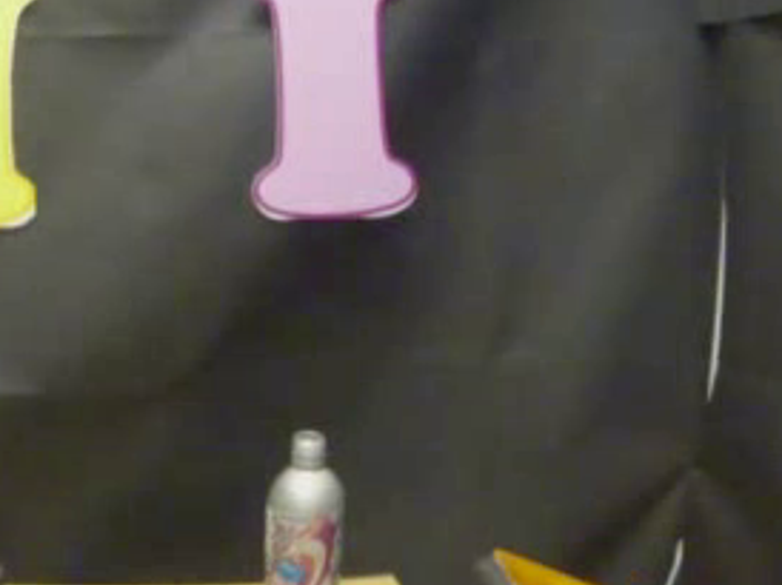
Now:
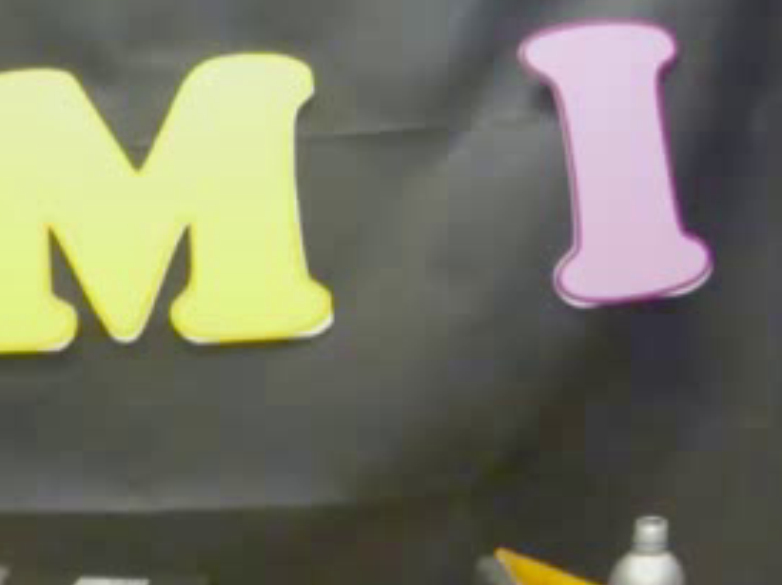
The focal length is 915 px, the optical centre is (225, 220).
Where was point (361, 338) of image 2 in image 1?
[62, 233]
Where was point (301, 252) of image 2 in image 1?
[9, 146]
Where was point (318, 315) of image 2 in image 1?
[21, 207]
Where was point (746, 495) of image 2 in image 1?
[448, 427]
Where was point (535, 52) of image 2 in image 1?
out of view
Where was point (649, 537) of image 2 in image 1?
[307, 452]
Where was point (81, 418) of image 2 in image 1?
out of view
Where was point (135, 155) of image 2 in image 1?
out of view
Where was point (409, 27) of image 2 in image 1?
out of view
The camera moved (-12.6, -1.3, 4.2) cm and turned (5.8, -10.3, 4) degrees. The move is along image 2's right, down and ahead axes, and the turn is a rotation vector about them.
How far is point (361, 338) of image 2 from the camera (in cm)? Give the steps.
Same point in image 1: (62, 233)
Lens distortion: too large to triangulate
Depth ≈ 82.9 cm
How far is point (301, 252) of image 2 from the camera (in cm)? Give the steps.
Same point in image 1: (9, 146)
Lens distortion: too large to triangulate
Depth ≈ 84.0 cm
